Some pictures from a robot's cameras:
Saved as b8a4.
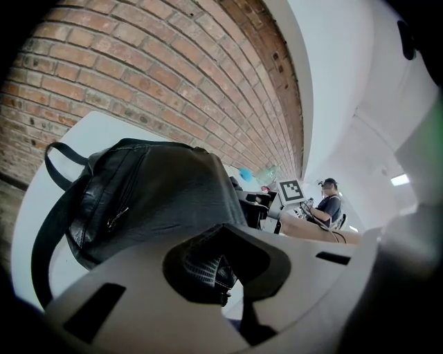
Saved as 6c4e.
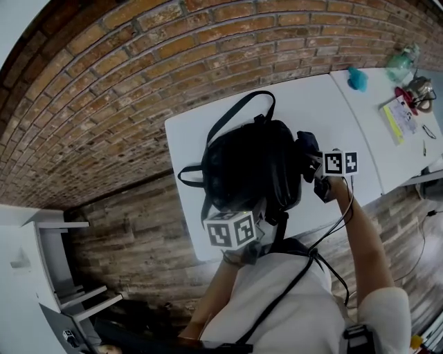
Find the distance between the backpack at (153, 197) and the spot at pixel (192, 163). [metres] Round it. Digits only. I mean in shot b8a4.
0.09
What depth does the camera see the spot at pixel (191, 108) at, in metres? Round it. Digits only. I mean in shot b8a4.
0.38
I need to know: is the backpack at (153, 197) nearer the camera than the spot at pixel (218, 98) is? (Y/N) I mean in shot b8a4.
Y
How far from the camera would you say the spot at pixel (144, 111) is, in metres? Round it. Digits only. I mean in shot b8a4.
0.30
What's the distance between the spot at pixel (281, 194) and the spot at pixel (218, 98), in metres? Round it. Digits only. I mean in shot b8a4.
0.44
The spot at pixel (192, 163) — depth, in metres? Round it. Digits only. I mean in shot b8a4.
0.19
